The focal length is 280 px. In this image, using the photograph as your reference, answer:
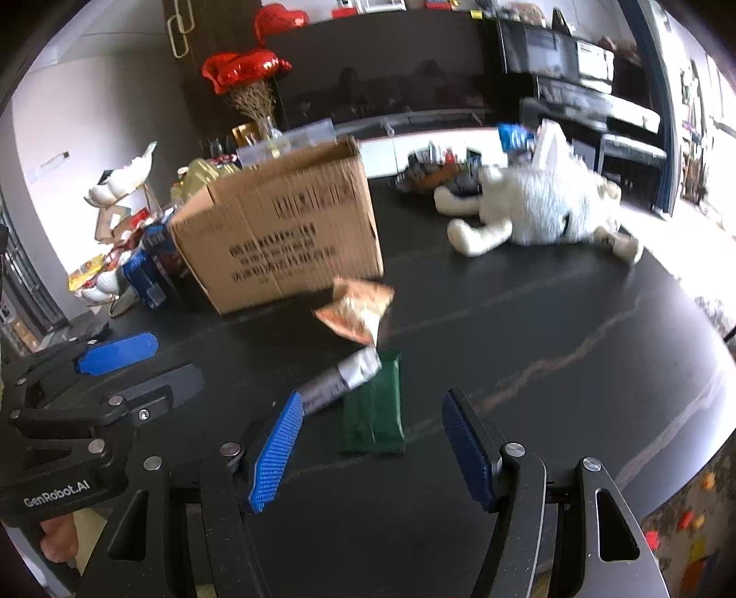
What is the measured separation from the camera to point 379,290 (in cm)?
30.6

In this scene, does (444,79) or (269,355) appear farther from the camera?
(444,79)

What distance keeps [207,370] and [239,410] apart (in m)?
0.083

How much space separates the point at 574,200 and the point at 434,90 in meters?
1.466

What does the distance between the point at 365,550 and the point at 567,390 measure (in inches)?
8.12

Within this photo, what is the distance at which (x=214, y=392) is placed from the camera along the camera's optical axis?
0.867ft

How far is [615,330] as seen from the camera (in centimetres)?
22.3

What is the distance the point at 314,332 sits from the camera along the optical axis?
0.988 feet

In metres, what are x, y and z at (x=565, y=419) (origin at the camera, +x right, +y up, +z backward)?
(0.157, -0.084, -0.182)

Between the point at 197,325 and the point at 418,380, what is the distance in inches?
12.41

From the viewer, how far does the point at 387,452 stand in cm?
19.8

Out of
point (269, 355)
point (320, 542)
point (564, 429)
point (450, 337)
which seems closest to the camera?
point (320, 542)

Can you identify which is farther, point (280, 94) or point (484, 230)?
point (280, 94)

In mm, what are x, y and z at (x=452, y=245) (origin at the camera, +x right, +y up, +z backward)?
(110, 98, -372)

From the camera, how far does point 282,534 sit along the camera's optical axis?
0.521 ft

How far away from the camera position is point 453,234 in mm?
336

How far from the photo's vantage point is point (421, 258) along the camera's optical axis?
0.361 metres
